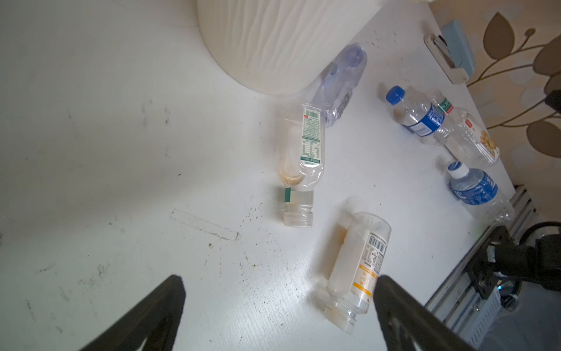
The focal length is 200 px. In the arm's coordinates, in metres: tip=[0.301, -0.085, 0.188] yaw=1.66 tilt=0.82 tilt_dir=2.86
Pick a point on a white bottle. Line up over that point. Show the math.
White bottle: pixel (355, 272)
Going straight down, the gripper lands at: (231, 254)
Gap right in the picture ≈ 0.154 m
Gap up in the picture ≈ -0.023 m
Picture right, in the arm's axes = (cos(yaw), sin(yaw)) = (cos(1.66), sin(1.66)) = (-0.089, 0.996)
Picture up, in the arm's axes = (-sin(yaw), cos(yaw)) = (-0.996, -0.089)
Move = gap right × picture right + gap up × picture up = 0.154 × (-0.089, 0.996) + (-0.023) × (-0.996, -0.089) = (0.009, 0.155) m
Target = tip + move = (0.301, -0.085) + (0.009, 0.155) = (0.310, 0.070) m
Distance to move = √(0.009² + 0.155²) = 0.155 m
Lined up to begin with (within 0.02 m)? 0.155 ≥ 0.02, so no
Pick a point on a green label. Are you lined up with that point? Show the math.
Green label: pixel (310, 151)
Going straight down, the gripper lands at: (231, 254)
Gap right in the picture ≈ 0.085 m
Gap up in the picture ≈ 0.119 m
Picture right, in the arm's axes = (cos(yaw), sin(yaw)) = (cos(1.66), sin(1.66)) = (-0.089, 0.996)
Picture up, in the arm's axes = (-sin(yaw), cos(yaw)) = (-0.996, -0.089)
Move = gap right × picture right + gap up × picture up = 0.085 × (-0.089, 0.996) + 0.119 × (-0.996, -0.089) = (-0.126, 0.074) m
Target = tip + move = (0.301, -0.085) + (-0.126, 0.074) = (0.175, -0.011) m
Distance to move = √((-0.126)² + 0.074²) = 0.146 m
Lined up (within 0.02 m)? 0.146 ≥ 0.02, so no
